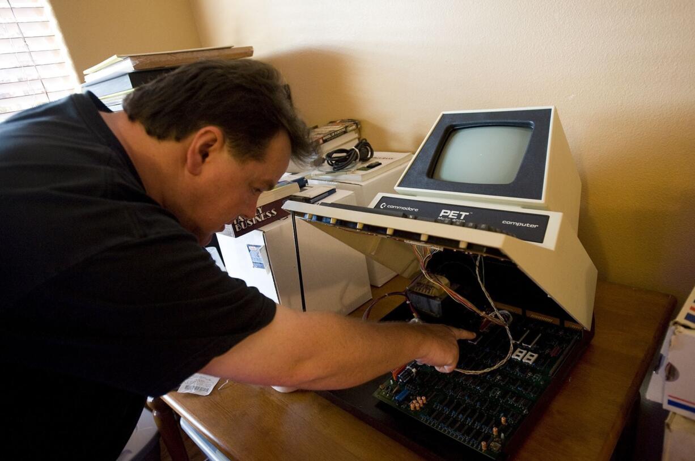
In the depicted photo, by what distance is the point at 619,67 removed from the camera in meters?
0.95

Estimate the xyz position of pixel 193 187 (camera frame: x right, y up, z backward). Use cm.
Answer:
(-28, 8, -78)

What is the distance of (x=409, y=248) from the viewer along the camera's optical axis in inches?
44.0

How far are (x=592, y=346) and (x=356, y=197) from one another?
68 cm

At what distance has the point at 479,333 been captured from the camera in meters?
0.93

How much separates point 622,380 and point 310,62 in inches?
54.2

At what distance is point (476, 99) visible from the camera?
1.20m

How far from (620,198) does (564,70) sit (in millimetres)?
336

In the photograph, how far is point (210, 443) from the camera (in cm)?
96

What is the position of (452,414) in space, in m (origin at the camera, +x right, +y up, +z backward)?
(0.19, -0.33, -0.77)

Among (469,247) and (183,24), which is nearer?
(469,247)

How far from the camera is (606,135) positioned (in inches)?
39.7

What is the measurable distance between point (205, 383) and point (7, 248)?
2.03 feet

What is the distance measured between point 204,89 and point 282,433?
0.67 meters

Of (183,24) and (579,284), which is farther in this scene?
(183,24)

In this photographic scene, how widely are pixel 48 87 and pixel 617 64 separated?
209 cm

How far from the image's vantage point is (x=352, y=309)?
1.26 metres

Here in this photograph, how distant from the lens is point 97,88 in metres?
1.69

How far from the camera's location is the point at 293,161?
101 centimetres

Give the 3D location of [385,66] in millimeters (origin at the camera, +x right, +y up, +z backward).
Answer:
(122, 522, -1376)

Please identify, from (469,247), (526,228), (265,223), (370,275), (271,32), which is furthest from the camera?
(271,32)

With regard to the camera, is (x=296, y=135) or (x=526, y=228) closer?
(x=526, y=228)

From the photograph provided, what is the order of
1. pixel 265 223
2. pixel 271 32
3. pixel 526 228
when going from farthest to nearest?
pixel 271 32 → pixel 265 223 → pixel 526 228
